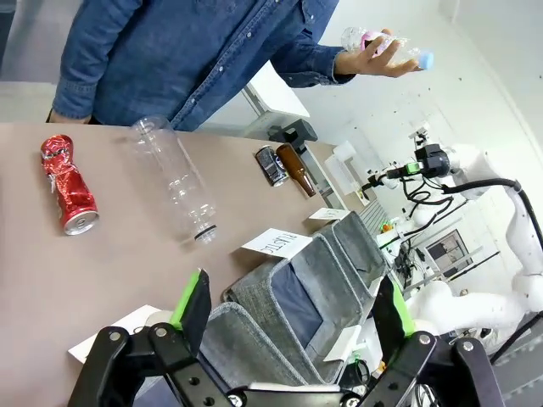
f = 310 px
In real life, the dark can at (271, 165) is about 114 millimeters long.
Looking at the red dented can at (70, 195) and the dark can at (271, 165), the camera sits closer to the red dented can.
